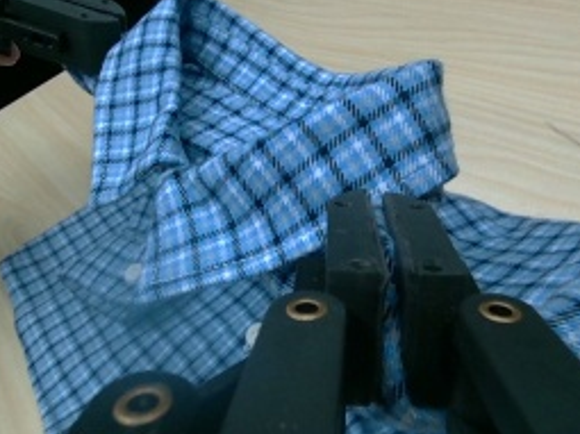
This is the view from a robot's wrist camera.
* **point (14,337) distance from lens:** 26 centimetres.
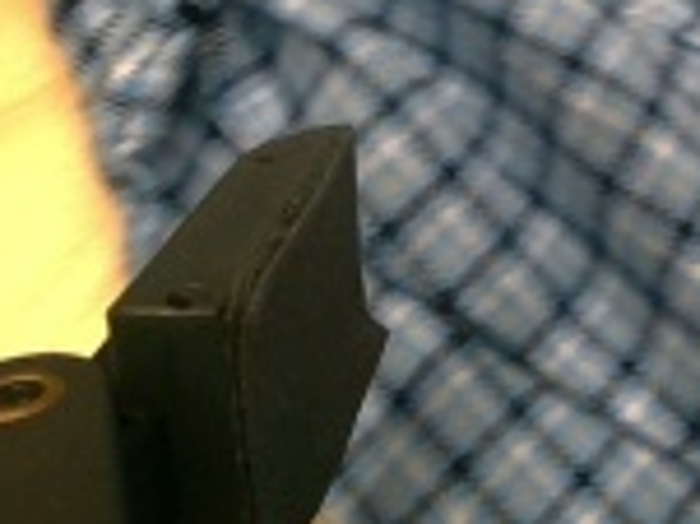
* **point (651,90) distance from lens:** 12 centimetres.
